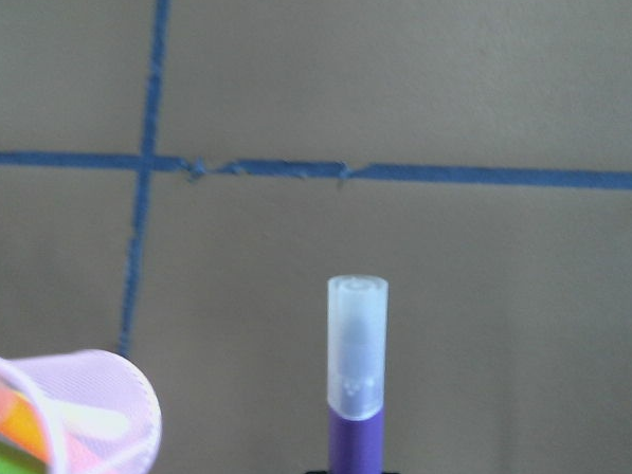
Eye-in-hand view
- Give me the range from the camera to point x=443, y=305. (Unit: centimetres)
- 29.0 centimetres
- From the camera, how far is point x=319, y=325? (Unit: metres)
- 0.296 metres
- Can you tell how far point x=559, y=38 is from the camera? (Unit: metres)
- 0.319 metres
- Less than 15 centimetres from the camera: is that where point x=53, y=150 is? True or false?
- False
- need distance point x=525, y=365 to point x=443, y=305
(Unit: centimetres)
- 5.5 centimetres
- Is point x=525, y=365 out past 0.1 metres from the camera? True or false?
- True
